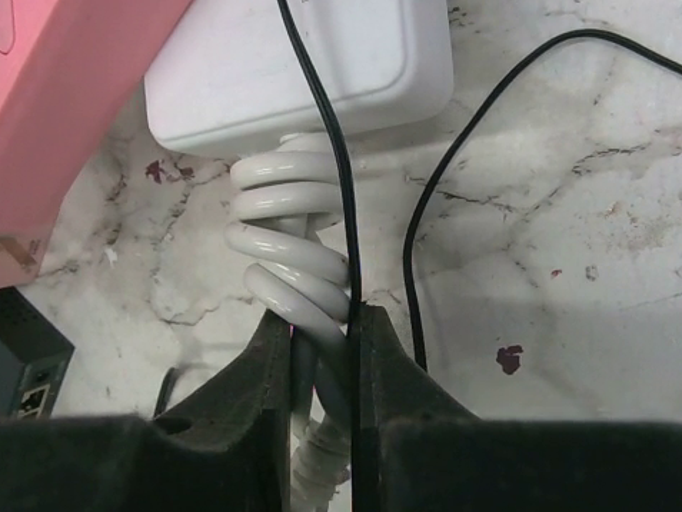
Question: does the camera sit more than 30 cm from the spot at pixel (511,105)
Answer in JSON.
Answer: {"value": false}

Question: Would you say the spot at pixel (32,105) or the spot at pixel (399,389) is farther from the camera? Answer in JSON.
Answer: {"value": "spot at pixel (32,105)"}

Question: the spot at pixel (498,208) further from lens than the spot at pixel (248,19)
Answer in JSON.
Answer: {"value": true}

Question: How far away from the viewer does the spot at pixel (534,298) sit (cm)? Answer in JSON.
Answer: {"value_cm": 16.3}

